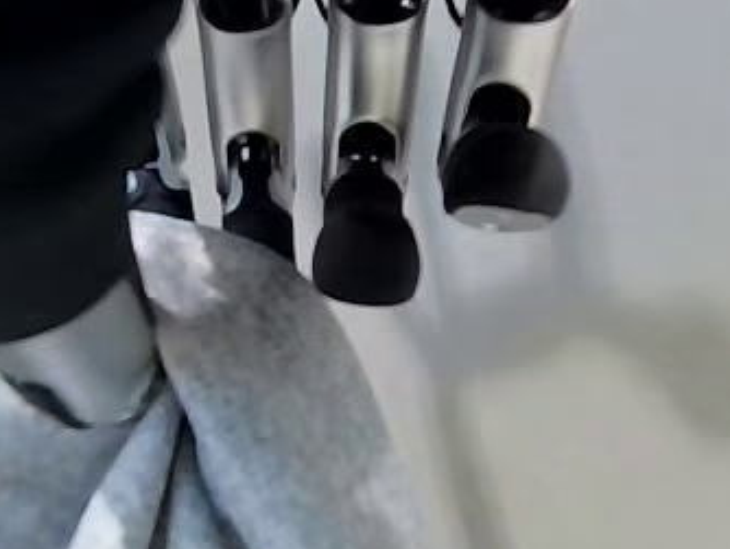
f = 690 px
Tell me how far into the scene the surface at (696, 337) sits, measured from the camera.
12 inches, roughly.
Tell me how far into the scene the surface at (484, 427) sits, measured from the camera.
14 inches, roughly.
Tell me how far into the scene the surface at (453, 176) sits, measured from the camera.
5 inches, roughly.
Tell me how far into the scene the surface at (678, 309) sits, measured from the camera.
12 inches, roughly.
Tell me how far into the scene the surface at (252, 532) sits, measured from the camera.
4 inches, roughly.
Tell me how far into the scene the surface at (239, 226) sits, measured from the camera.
5 inches, roughly.
